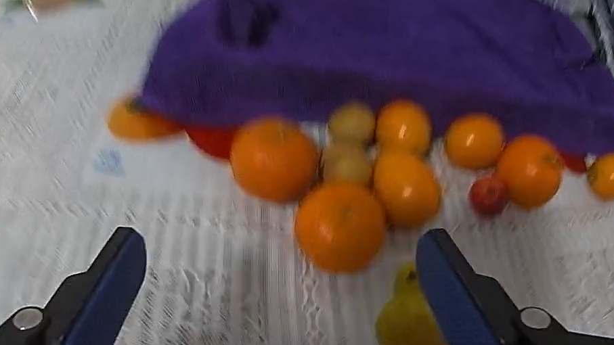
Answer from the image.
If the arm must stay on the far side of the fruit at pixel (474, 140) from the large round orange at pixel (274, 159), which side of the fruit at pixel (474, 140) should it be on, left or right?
right
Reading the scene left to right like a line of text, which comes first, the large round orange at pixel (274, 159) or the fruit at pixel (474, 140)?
the large round orange
